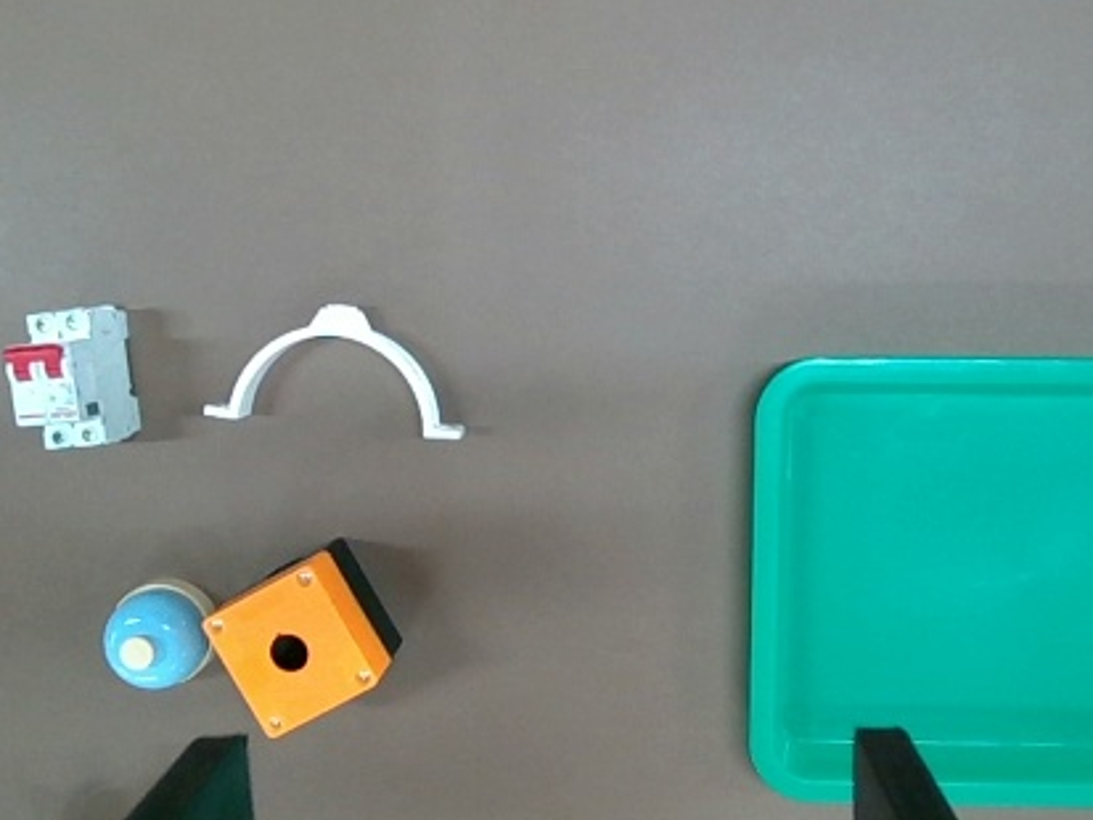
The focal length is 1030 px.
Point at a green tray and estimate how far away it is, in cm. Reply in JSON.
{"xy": [1057, 570], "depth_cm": 60.7}
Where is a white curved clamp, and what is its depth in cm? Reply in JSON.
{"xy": [334, 321], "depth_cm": 59.5}
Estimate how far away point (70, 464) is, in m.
0.623
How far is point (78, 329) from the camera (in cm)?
56.8
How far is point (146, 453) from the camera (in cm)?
62.0
